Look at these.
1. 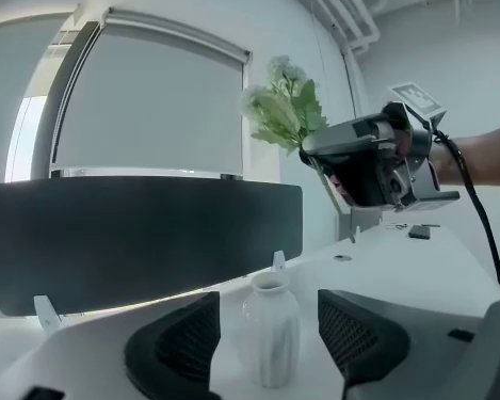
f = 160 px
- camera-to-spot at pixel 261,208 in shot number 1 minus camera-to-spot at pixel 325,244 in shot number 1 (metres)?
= -0.348
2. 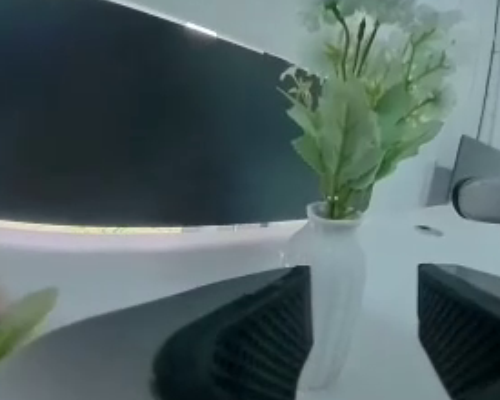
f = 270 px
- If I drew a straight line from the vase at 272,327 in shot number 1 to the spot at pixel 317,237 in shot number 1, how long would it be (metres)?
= 0.675
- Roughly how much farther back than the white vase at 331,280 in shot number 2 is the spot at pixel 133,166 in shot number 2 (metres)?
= 0.153
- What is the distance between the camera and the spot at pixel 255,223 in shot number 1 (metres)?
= 0.396
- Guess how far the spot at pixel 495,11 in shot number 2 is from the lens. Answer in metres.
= 0.814
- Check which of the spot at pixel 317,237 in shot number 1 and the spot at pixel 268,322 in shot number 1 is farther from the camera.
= spot at pixel 317,237 in shot number 1
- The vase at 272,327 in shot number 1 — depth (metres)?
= 0.117
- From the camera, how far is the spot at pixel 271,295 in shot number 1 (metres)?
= 0.126
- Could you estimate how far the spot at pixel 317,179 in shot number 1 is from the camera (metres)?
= 0.724
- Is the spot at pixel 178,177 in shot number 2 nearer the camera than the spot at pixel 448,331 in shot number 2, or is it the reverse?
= spot at pixel 448,331 in shot number 2
